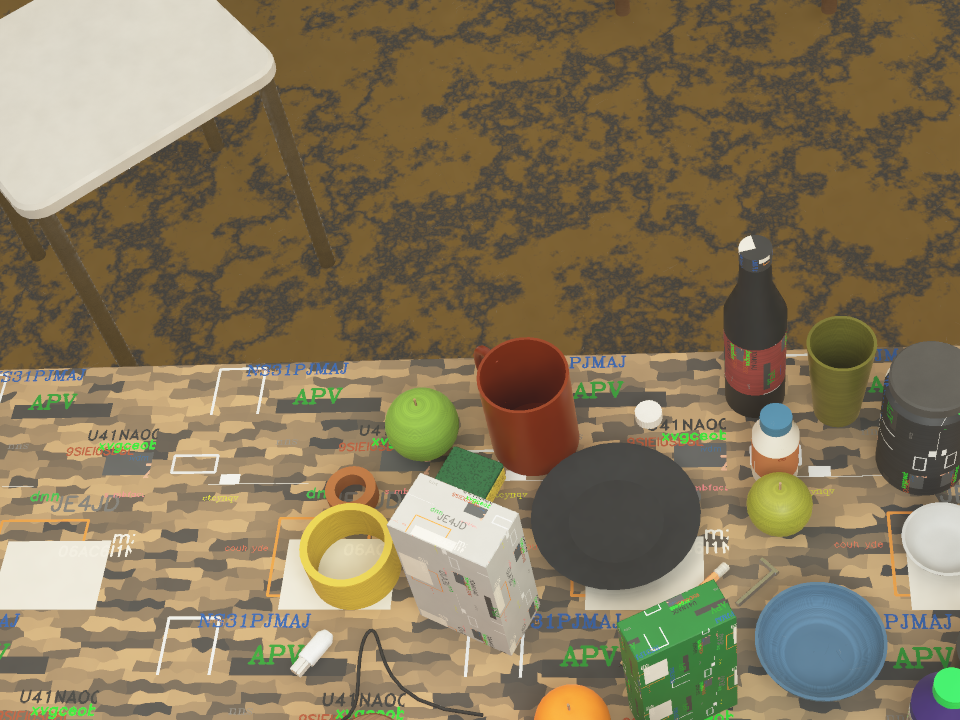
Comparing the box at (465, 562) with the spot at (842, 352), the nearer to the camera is the box at (465, 562).
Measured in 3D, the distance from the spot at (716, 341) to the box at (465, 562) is 4 feet.
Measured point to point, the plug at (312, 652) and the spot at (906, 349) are 2 feet apart.
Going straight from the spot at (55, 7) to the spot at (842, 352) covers 5 feet.
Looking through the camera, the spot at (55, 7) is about 8 feet away.
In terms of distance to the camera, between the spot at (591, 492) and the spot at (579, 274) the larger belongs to the spot at (579, 274).
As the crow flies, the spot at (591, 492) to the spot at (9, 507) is 2 feet.
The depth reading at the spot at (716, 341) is 8 feet.
